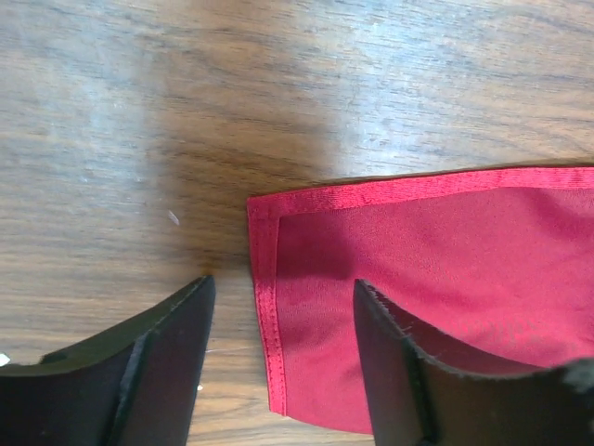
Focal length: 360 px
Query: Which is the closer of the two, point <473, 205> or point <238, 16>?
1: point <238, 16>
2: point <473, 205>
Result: 1
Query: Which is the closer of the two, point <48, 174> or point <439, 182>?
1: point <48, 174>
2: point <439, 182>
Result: 1
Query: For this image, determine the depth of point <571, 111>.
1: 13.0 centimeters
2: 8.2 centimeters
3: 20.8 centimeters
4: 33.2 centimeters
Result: 1
